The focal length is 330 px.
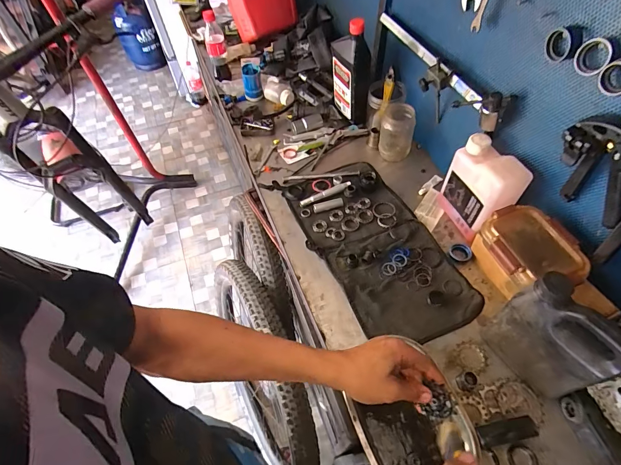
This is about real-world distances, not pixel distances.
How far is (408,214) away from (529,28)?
359 millimetres

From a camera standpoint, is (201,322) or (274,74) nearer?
(201,322)

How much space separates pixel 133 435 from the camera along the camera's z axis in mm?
269

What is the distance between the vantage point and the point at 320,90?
91.1 centimetres

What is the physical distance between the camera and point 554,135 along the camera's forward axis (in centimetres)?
50.5

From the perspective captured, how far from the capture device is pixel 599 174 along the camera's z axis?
0.465 metres

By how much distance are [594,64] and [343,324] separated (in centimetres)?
50.5

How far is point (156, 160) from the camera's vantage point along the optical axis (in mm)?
2031

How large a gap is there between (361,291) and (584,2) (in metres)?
0.506

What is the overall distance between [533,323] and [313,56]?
33.65 inches

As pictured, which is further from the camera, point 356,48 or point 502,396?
point 356,48

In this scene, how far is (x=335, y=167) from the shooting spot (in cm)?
81.2

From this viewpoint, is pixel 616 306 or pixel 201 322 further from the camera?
pixel 616 306

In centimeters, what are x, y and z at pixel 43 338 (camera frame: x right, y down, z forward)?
(-18.1, 7.2, 22.7)

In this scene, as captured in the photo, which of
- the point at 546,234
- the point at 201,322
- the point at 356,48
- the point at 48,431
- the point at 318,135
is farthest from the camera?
the point at 318,135

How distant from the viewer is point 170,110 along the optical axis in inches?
89.22

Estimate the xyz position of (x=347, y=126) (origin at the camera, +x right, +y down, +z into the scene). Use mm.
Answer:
(96, -276, 872)

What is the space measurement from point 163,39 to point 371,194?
6.132 feet

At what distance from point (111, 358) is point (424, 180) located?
0.690 m

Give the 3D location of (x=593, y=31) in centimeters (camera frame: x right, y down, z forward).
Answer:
(35.2, -25.1, 41.6)

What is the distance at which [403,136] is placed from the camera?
0.752 metres

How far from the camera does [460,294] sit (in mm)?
605

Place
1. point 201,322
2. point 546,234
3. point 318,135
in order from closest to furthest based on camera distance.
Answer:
point 201,322 < point 546,234 < point 318,135
